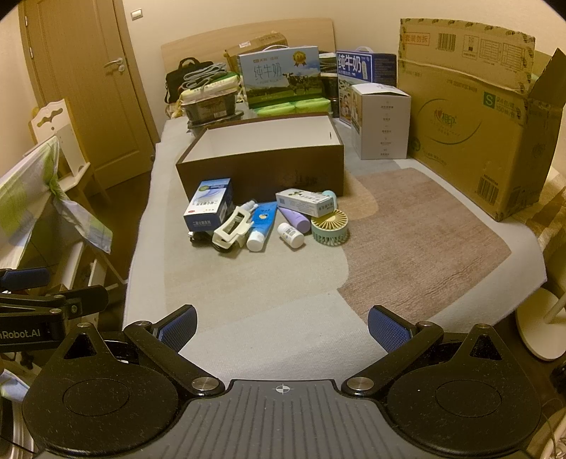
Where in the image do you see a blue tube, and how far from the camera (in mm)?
(261, 226), 473 mm

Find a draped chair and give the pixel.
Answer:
(42, 198)

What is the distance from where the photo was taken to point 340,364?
0.970 feet

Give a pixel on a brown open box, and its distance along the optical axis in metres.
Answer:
(262, 170), 0.507 metres

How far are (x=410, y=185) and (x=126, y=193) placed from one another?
1.945m

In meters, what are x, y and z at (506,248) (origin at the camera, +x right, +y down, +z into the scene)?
(0.429, 0.007, 0.373)

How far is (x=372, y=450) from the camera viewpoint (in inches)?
1.41

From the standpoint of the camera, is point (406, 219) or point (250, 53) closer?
point (406, 219)

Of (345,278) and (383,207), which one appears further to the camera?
(383,207)

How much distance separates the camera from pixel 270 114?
79.6cm

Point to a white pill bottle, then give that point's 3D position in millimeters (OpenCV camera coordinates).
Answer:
(291, 235), at (14, -15, 438)

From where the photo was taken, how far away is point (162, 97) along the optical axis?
5.371 feet

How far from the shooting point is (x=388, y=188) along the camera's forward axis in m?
0.551

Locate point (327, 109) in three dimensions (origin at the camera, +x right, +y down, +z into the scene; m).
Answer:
(0.157, -0.471, 0.831)

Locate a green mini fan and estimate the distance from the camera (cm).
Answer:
(330, 226), 43.0 cm

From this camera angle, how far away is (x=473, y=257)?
0.374 m

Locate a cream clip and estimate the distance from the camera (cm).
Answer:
[232,226], 46.4 cm

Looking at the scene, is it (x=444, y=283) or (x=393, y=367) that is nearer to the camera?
(x=393, y=367)

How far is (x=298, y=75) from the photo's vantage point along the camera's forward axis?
78.0 centimetres

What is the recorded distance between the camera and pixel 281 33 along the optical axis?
151.7cm

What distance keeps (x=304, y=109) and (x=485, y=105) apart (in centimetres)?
59.9

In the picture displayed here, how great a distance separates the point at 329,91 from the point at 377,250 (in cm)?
74.6

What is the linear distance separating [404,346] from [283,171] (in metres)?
0.471
